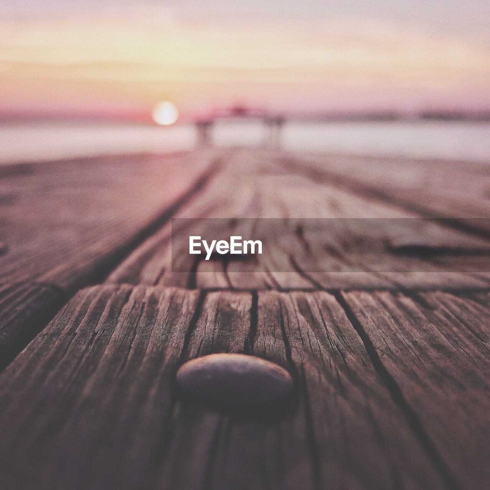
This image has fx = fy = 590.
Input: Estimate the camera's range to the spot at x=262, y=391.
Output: 12.0cm
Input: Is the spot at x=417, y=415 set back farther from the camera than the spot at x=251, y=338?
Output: no
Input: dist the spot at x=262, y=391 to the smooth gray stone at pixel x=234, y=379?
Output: 0.6cm
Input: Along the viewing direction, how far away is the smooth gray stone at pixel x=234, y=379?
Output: 12.3cm
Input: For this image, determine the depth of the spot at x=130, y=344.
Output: 13.4cm
